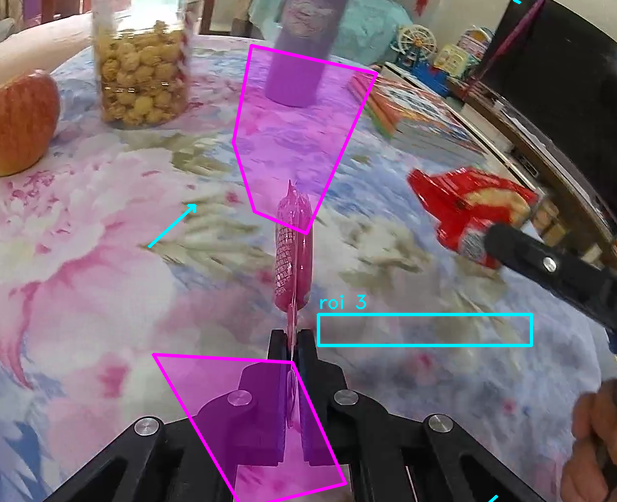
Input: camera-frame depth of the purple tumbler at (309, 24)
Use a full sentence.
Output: The camera sees the purple tumbler at (309, 24) at a depth of 24.2 centimeters.
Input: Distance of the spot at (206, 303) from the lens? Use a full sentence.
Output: The spot at (206, 303) lies at roughly 14.7 centimeters from the camera.
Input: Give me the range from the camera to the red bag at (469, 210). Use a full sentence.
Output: From where the picture was taken, the red bag at (469, 210) is about 13.9 centimeters away.
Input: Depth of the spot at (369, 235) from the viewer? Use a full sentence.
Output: The spot at (369, 235) is at a depth of 21.3 centimeters.
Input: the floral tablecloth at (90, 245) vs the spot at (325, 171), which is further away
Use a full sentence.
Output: Of the floral tablecloth at (90, 245) and the spot at (325, 171), the more distant from the viewpoint is the spot at (325, 171).
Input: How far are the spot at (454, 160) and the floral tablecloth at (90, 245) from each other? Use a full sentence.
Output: Between the spot at (454, 160) and the floral tablecloth at (90, 245), the distance is 38.8 centimeters.
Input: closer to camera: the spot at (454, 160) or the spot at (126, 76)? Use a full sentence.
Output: Between the spot at (454, 160) and the spot at (126, 76), the lens is nearest to the spot at (126, 76).
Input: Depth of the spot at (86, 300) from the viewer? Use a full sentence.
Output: The spot at (86, 300) lies at roughly 12.6 centimeters from the camera.
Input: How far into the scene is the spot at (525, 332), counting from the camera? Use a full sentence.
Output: Measured from the camera, the spot at (525, 332) is 20.2 centimeters away.
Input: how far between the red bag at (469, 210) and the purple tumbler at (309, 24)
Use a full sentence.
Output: The straight-line distance between the red bag at (469, 210) and the purple tumbler at (309, 24) is 24.2 centimeters.
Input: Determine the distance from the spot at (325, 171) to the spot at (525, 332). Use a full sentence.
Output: The Euclidean distance from the spot at (325, 171) to the spot at (525, 332) measures 22.3 centimeters.
